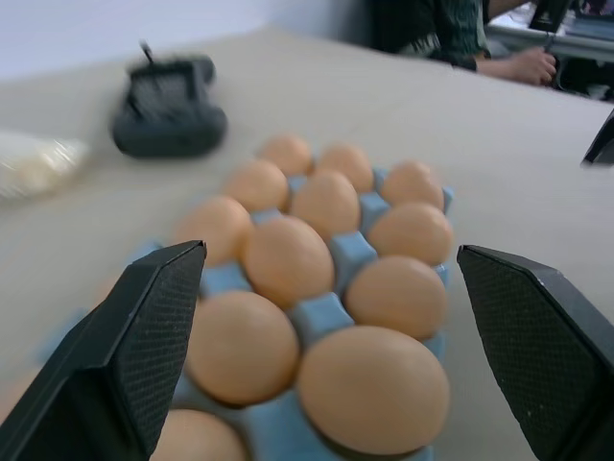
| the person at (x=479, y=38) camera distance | 0.943 metres. |
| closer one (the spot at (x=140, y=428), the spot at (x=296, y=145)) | The spot at (x=140, y=428). |
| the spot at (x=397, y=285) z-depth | 0.166 metres. |
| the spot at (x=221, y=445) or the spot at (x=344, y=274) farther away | The spot at (x=344, y=274). |
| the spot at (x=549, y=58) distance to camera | 0.853 metres. |
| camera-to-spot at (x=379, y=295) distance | 0.166 metres. |
